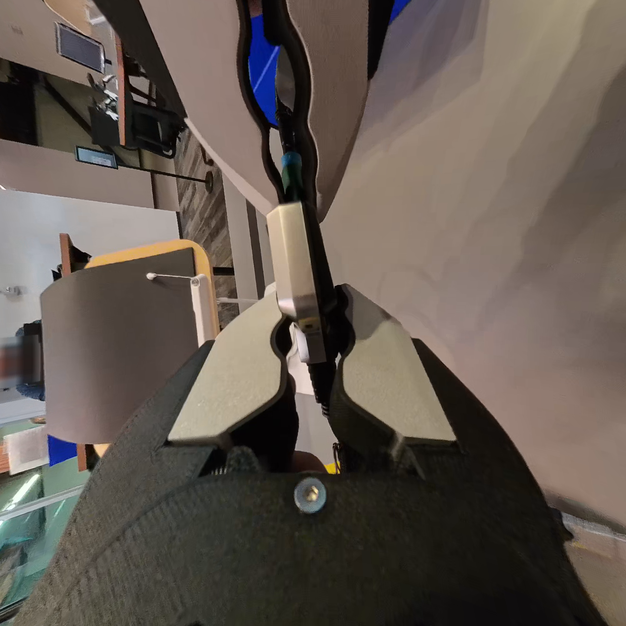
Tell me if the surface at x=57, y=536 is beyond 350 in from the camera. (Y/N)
N

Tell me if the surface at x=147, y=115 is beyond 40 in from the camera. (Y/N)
Y

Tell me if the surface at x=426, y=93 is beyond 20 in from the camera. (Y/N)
N

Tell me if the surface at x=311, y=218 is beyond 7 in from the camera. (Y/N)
N

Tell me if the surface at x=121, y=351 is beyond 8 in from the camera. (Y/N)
Y

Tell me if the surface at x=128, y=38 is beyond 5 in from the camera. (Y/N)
N

